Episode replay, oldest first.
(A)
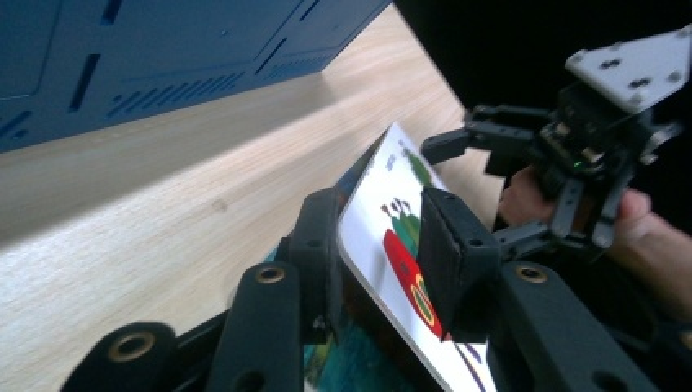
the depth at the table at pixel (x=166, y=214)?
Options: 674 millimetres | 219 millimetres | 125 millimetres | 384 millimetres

125 millimetres

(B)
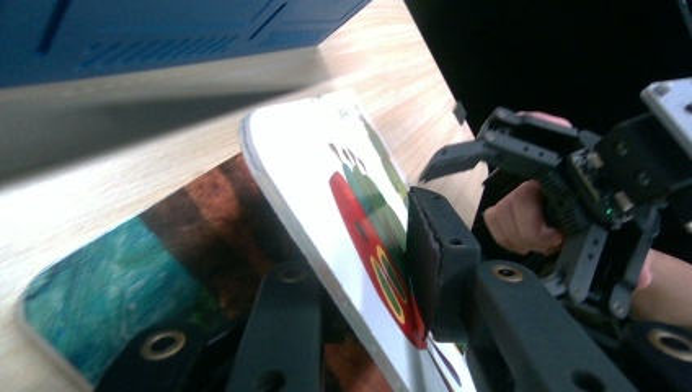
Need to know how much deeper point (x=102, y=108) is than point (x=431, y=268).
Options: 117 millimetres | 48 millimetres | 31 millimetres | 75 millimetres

31 millimetres

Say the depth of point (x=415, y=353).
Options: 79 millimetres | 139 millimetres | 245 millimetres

79 millimetres

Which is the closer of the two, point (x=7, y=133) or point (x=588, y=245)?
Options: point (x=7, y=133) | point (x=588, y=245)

point (x=7, y=133)

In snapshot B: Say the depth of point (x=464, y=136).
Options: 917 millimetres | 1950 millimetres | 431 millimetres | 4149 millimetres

431 millimetres

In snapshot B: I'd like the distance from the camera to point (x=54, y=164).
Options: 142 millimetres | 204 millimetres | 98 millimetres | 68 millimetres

98 millimetres

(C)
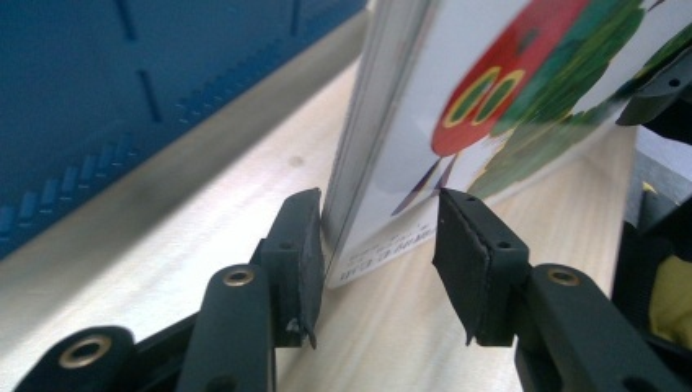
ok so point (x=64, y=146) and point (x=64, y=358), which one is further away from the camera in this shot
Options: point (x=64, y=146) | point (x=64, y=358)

point (x=64, y=146)

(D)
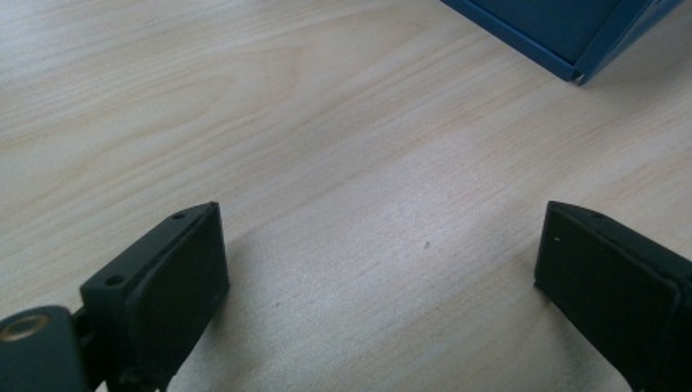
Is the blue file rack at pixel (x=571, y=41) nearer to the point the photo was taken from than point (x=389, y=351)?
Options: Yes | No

No

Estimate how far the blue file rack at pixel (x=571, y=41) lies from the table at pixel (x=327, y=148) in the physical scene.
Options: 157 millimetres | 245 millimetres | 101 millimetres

101 millimetres

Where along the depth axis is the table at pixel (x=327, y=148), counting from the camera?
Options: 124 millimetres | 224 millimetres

124 millimetres

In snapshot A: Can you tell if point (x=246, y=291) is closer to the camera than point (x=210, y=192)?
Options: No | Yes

Yes

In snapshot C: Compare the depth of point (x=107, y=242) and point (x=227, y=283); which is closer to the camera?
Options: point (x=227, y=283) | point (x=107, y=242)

point (x=227, y=283)

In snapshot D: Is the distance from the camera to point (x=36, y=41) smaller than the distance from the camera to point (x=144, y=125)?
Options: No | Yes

No

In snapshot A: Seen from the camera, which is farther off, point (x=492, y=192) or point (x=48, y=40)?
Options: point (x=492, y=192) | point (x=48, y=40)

point (x=492, y=192)

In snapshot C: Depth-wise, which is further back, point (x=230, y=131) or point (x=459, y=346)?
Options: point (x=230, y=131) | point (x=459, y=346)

point (x=230, y=131)

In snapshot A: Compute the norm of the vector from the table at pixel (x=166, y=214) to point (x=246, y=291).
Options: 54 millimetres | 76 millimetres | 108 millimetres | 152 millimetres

76 millimetres

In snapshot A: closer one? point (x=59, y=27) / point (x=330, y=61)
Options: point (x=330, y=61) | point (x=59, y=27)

point (x=59, y=27)

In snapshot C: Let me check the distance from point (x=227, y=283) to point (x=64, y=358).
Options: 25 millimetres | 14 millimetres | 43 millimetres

25 millimetres

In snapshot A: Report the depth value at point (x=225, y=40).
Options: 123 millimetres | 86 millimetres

123 millimetres

